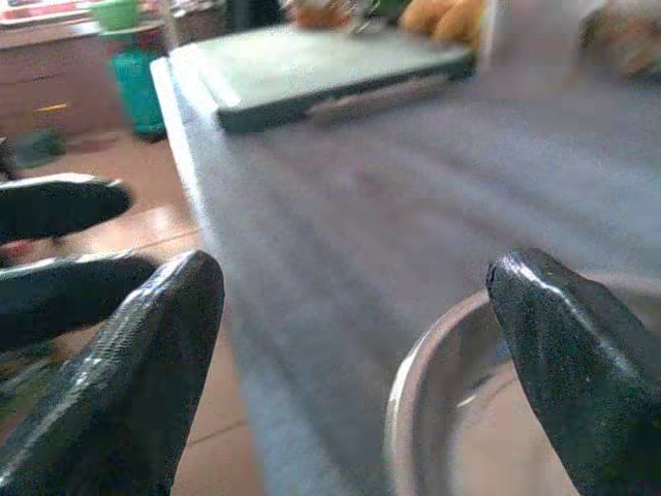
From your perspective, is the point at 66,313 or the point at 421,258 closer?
the point at 66,313

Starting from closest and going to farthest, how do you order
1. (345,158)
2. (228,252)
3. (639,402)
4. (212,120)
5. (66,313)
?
(639,402)
(66,313)
(228,252)
(345,158)
(212,120)

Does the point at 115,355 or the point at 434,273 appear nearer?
the point at 115,355

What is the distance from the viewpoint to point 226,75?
0.454m

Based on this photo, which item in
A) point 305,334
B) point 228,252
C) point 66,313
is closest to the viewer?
point 66,313

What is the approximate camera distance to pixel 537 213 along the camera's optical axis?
228 mm

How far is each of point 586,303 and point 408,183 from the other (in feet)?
0.664

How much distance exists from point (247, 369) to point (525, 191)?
0.187 m

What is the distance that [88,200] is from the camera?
0.199m

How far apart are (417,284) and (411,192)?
0.271 feet

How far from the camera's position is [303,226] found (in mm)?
236

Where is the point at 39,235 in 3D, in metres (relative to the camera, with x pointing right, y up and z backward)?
(-0.137, 0.003, -0.197)

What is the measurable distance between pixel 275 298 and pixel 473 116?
0.247 metres

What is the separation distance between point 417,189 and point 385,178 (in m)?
0.025

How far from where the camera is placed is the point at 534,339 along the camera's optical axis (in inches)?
3.21

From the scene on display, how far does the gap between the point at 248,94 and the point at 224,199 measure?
0.532ft

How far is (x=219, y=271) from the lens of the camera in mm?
100

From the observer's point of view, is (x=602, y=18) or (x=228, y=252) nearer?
(x=228, y=252)

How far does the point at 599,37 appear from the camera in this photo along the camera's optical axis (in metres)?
0.365

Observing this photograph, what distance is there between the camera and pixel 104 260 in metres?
0.137

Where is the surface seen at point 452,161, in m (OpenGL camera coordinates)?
(0.083, 0.054, -0.285)

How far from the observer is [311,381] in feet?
0.501

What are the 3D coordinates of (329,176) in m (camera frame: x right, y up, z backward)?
(-0.001, 0.043, -0.283)
